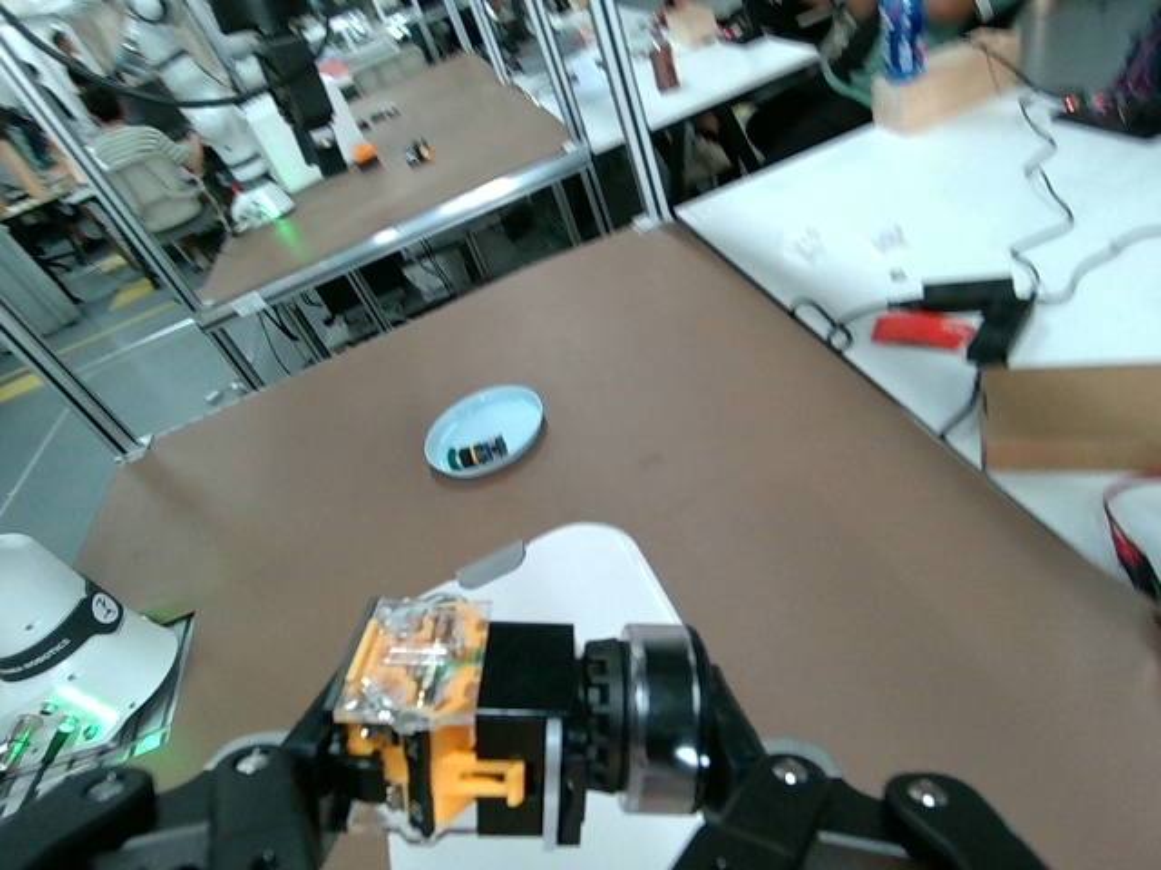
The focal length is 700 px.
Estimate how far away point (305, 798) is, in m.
0.11
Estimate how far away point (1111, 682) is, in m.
0.54
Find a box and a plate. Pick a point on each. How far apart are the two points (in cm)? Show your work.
Box: at (1049, 417), depth ≈ 71.8 cm
Plate: at (494, 421), depth ≈ 105.6 cm
Difference in the image plane ≈ 61.5 cm
Depth difference = 105.6 - 71.8 = 33.8 cm
Total distance = √(difference in the image plane² + depth difference²) = √(61.5² + 33.8²) = 70.2 cm
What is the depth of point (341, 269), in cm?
197.3
